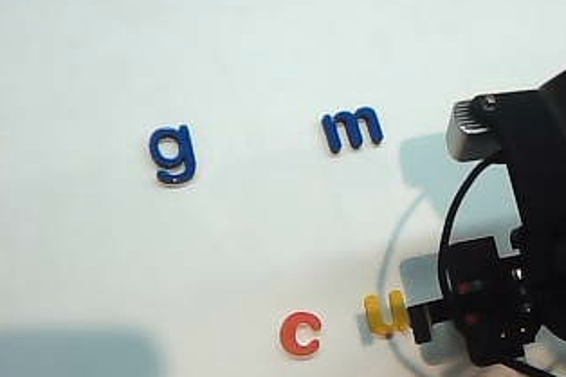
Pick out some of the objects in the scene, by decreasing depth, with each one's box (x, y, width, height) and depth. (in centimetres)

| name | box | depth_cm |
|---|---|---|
| blue letter m | [321, 106, 63, 47] | 49.1 |
| red letter c | [279, 310, 44, 47] | 45.0 |

